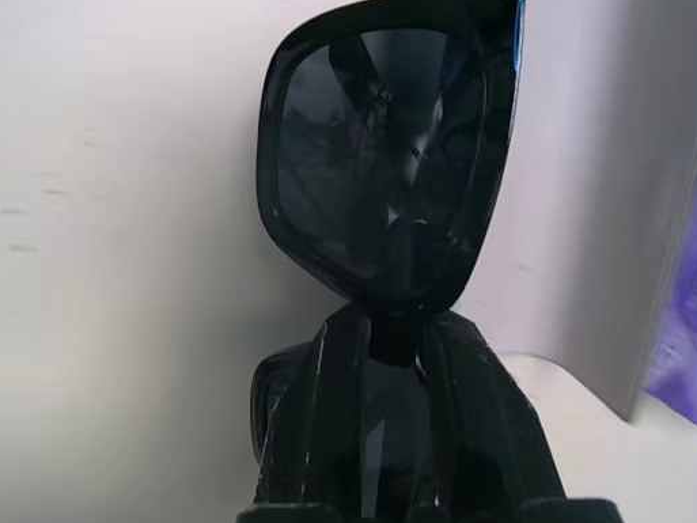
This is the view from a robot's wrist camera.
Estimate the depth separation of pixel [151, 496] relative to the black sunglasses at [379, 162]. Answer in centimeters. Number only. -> 7.9
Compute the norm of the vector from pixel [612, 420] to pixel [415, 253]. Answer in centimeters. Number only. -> 22.0
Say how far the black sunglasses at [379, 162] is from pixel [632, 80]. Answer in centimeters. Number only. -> 11.8
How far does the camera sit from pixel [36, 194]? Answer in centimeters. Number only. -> 14.8
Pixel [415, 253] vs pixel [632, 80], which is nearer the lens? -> pixel [415, 253]
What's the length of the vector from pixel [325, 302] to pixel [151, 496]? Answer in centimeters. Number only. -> 9.7
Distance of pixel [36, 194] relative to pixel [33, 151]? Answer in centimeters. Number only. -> 1.2
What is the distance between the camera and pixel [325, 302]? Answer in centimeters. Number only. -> 19.3
